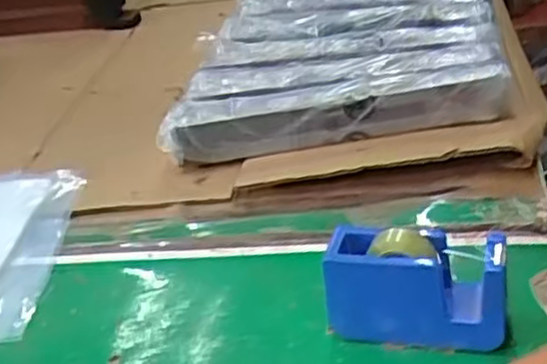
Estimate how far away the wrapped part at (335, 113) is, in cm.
78.5
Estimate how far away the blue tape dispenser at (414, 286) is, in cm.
52.8
